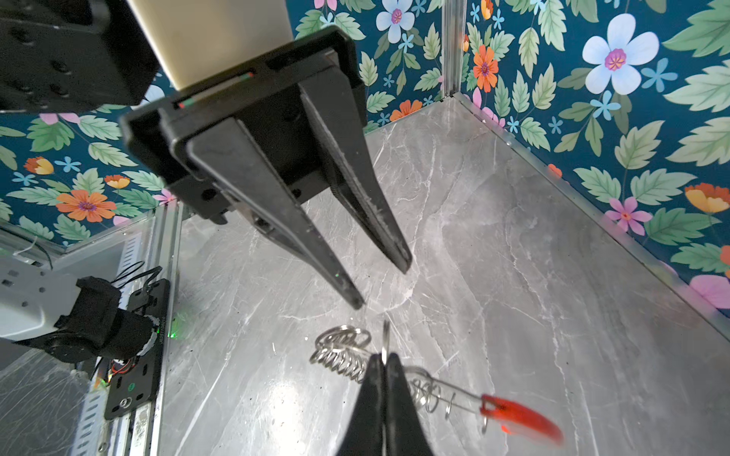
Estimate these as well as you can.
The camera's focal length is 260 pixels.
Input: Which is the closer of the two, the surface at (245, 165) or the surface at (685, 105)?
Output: the surface at (245, 165)
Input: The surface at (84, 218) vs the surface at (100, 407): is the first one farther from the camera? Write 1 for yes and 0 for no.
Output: 1
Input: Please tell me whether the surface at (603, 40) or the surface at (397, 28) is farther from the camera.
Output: the surface at (397, 28)
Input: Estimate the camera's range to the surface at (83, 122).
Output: approximately 47.3 centimeters
